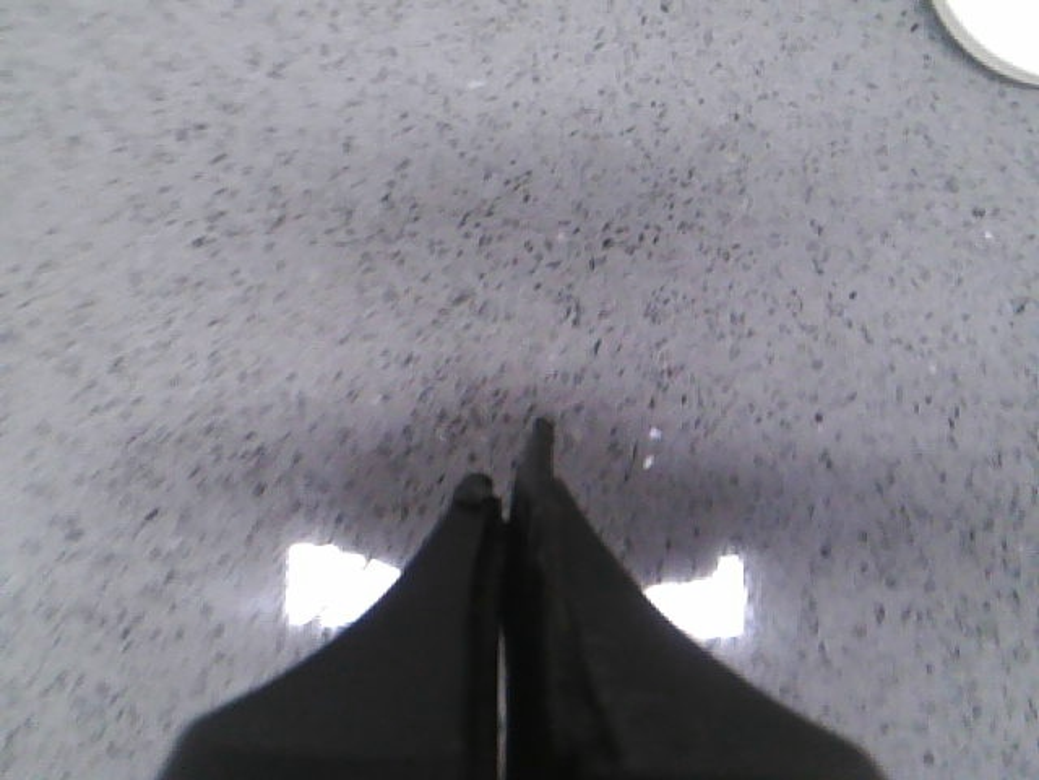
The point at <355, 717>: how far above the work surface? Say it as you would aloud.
Fourteen centimetres
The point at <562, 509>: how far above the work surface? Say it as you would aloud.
Nine centimetres
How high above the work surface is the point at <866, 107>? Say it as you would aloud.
Zero centimetres
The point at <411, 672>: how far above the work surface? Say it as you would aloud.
Thirteen centimetres
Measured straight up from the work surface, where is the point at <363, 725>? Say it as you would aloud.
Fourteen centimetres
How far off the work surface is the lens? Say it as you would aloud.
Twenty centimetres
